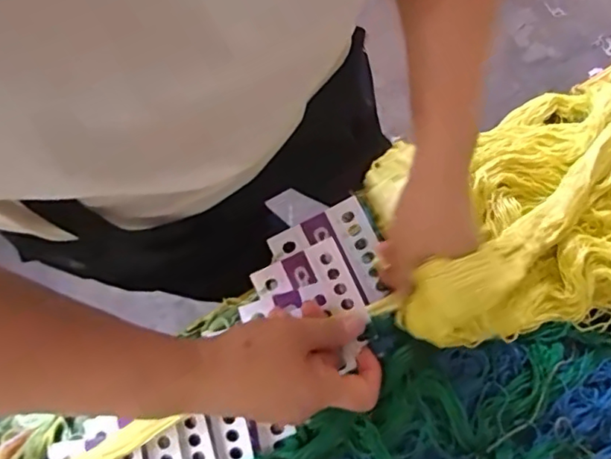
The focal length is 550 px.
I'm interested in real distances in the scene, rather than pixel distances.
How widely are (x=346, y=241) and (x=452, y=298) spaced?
0.413 feet

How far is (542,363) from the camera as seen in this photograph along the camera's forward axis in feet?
1.48

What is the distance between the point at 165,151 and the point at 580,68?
4.678 feet

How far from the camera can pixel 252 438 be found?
0.48m

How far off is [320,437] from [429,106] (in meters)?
0.27

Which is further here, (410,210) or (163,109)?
(410,210)

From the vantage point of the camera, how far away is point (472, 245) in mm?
400

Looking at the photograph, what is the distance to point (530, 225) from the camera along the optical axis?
464 mm

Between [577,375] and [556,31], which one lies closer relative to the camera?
[577,375]

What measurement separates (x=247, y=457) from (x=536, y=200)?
1.081 ft

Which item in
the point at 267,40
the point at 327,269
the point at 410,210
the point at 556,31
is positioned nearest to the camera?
the point at 267,40

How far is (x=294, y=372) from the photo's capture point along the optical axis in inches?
15.72

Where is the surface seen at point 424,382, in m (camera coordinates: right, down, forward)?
(0.097, 0.119, 0.443)

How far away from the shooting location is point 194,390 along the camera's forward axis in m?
0.37

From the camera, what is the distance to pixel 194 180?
11.53 inches

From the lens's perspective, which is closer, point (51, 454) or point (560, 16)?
point (51, 454)

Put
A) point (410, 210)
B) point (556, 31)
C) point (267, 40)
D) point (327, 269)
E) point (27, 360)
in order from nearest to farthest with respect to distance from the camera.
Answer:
1. point (267, 40)
2. point (27, 360)
3. point (410, 210)
4. point (327, 269)
5. point (556, 31)

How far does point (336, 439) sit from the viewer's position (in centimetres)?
45.4

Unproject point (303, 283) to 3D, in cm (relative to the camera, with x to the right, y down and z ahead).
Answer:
(0.3, 4.3, 47.9)

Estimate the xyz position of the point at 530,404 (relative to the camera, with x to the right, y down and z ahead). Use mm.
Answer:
(185, 142, 441)

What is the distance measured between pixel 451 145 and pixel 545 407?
233 millimetres

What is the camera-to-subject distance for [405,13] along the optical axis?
0.39 metres

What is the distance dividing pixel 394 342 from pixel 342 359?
0.149ft
